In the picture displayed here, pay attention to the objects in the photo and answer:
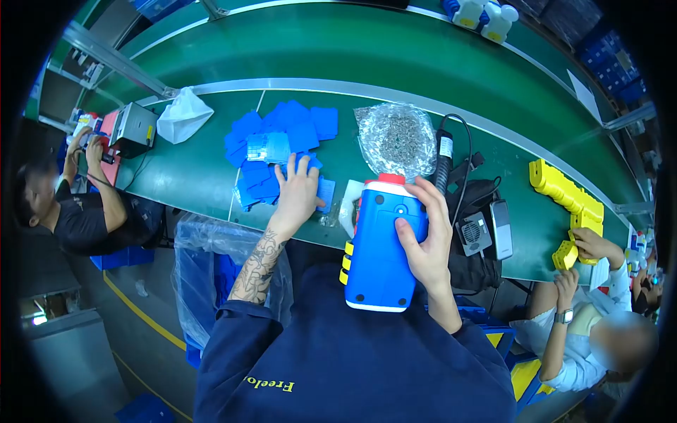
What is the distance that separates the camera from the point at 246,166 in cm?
44.2

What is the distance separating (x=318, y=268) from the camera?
1.708 ft

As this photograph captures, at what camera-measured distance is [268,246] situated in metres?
0.338

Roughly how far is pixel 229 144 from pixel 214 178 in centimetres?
9.1

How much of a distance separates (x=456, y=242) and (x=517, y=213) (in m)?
0.204

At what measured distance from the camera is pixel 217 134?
466 millimetres

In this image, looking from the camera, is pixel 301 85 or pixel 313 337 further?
pixel 301 85

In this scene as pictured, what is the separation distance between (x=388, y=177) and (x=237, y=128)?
38.3 cm

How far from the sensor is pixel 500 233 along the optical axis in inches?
14.54

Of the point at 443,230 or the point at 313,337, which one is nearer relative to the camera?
the point at 443,230

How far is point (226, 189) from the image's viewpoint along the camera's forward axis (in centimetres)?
46.1

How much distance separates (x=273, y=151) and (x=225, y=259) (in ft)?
2.425

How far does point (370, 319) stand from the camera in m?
0.318

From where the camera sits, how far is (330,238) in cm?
44.4

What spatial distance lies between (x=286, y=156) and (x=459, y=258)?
0.434 meters

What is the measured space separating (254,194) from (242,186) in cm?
3.8

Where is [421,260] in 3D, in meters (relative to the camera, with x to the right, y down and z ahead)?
(0.103, 0.053, 0.254)

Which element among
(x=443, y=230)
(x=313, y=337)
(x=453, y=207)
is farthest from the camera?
(x=453, y=207)

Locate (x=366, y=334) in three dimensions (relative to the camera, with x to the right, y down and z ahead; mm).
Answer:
(40, 171, 284)

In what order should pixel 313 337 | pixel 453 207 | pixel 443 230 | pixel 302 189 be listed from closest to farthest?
pixel 443 230
pixel 313 337
pixel 302 189
pixel 453 207

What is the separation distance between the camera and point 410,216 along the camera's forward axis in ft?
0.910

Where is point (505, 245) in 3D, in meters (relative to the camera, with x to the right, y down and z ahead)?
(0.358, 0.060, 0.364)

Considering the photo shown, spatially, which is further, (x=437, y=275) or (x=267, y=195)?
(x=267, y=195)
